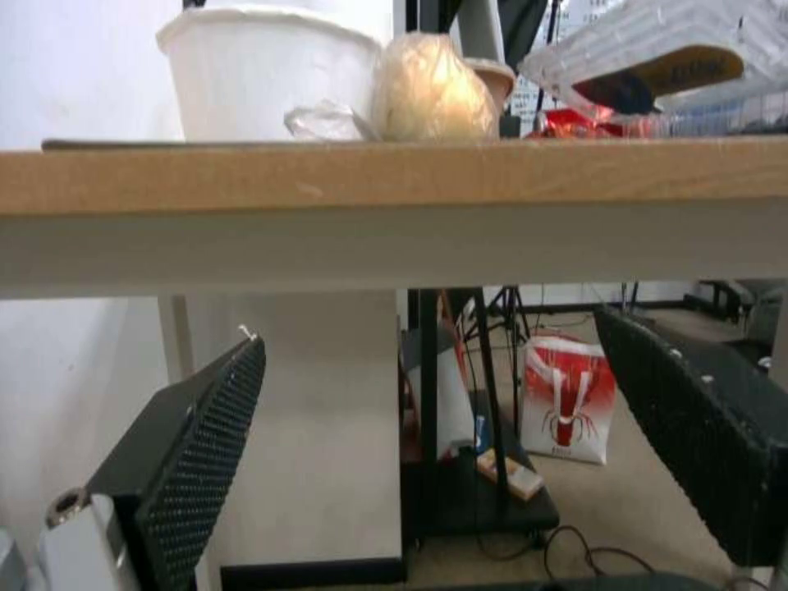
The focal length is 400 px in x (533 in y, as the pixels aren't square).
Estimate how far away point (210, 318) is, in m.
0.832
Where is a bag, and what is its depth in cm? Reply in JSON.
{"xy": [570, 382], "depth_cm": 132.9}
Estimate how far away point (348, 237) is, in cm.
19.2
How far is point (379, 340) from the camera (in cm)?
86.1
